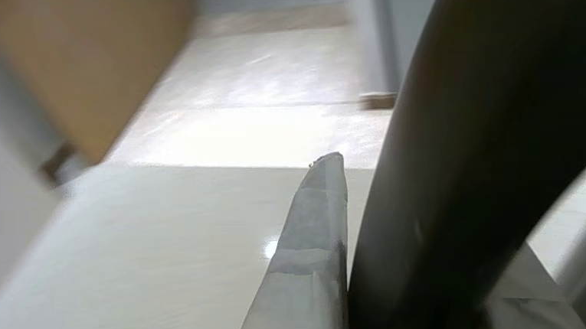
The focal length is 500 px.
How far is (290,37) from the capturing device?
2712 mm

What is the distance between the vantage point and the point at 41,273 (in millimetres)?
580

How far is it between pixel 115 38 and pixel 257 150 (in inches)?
34.84

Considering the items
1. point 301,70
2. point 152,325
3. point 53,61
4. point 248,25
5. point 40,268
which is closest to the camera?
point 152,325

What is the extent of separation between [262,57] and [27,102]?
3.582 feet

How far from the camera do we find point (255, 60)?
2.648 metres

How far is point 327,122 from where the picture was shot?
2124 mm

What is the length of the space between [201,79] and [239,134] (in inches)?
21.79

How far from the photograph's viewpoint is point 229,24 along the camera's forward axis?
3033 mm

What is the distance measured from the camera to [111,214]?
0.630m

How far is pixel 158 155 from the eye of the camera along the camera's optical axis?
2.294 meters

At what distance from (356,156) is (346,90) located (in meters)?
0.440

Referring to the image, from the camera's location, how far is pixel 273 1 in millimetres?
3110

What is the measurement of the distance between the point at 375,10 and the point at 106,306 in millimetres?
1385

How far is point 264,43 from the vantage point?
2.732 metres

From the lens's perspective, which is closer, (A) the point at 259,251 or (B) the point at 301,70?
(A) the point at 259,251

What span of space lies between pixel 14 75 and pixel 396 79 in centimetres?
139.4

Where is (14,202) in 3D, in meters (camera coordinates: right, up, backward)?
(-0.943, -0.134, -1.795)

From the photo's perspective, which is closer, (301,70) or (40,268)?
(40,268)

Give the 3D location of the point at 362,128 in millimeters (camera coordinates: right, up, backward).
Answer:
(292, 146, -2036)

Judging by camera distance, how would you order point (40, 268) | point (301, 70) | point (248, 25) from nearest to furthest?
point (40, 268) < point (301, 70) < point (248, 25)

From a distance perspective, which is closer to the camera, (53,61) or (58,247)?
(58,247)

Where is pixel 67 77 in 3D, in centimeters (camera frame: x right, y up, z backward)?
(-89.9, 34.4, -213.3)
